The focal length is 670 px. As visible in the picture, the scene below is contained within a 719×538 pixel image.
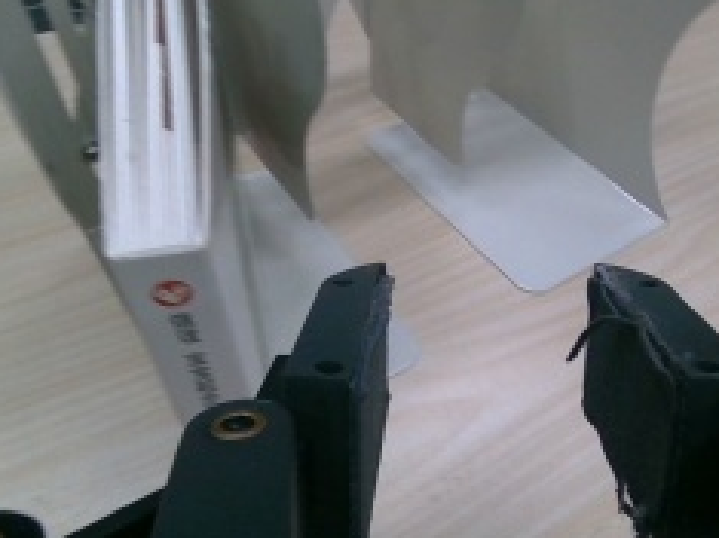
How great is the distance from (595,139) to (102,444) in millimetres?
251

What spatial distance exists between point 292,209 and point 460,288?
90mm

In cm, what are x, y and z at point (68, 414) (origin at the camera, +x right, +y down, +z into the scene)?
(-10.1, 5.1, 24.4)

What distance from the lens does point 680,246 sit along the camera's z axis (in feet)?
0.941

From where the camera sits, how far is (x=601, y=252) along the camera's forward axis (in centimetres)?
28.5

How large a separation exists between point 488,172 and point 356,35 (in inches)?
6.28

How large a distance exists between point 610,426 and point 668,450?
0.76 inches

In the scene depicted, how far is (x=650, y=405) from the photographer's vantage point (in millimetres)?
78

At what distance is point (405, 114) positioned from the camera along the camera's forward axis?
0.328 meters

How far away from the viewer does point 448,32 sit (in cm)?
26.9

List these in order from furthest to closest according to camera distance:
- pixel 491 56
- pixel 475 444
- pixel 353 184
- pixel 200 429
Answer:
pixel 353 184 > pixel 491 56 > pixel 475 444 > pixel 200 429

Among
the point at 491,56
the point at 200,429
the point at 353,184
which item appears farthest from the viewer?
the point at 353,184

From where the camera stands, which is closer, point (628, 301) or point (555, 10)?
point (628, 301)

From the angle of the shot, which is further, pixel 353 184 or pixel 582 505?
pixel 353 184

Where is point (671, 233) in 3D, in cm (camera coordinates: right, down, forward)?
(14.4, -1.6, 29.2)

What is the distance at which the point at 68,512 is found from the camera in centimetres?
21.7

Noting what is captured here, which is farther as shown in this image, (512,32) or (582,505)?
(512,32)

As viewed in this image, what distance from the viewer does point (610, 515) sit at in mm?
203

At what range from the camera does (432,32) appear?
0.913 ft

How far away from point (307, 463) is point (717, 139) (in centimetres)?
34.5

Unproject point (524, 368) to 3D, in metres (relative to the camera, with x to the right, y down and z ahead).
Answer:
(0.063, 0.038, 0.245)

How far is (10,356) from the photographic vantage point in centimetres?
26.3

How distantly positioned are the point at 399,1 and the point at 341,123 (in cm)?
8.5
